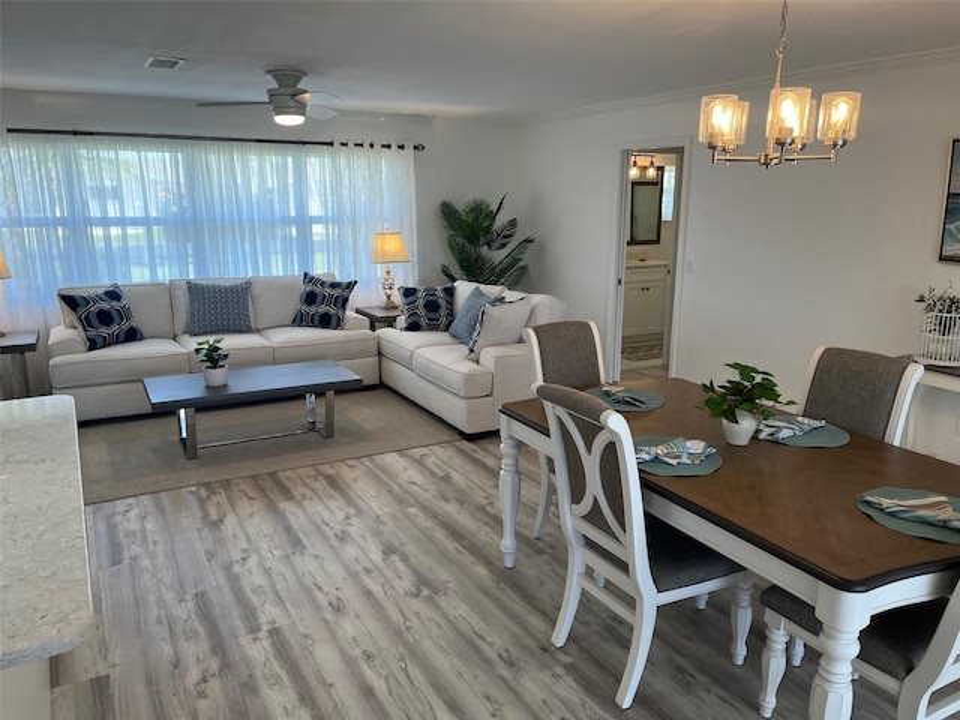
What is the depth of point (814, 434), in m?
2.496
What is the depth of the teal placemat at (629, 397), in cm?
295.5
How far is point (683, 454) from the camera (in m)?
2.221
